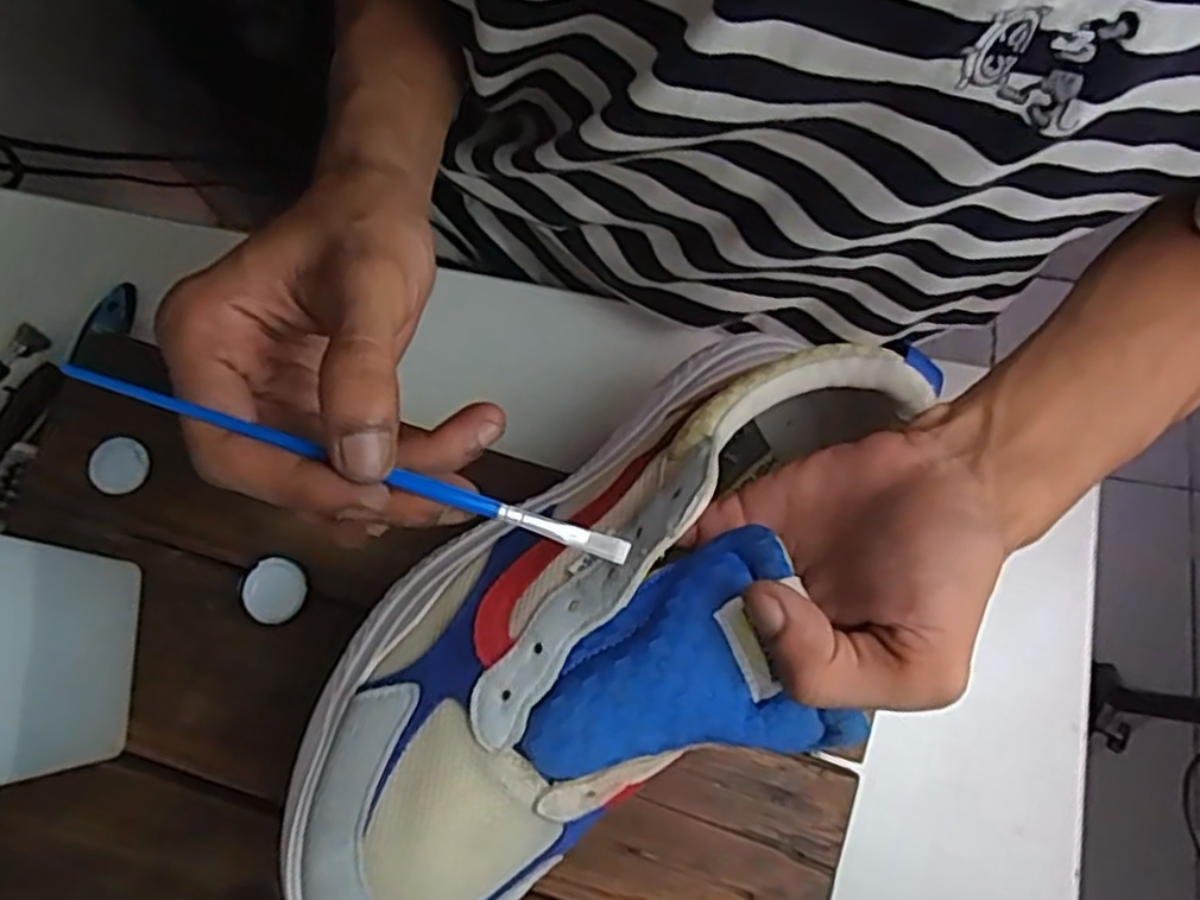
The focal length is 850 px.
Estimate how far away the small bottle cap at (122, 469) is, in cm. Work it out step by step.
Opposite edges: (87, 466), (150, 466)
Actual span ~ 3.0 cm
Span in the image = 150 - 87 = 63 px
Depth = focal length * actual span / span in the image = 850 * 3.0 / 63 = 40.5 cm
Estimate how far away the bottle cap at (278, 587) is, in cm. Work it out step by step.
Opposite edges: (274, 556), (274, 626)
Actual span ~ 3.2 cm
Span in the image = 626 - 556 = 70 px
Depth = focal length * actual span / span in the image = 850 * 3.2 / 70 = 38.9 cm
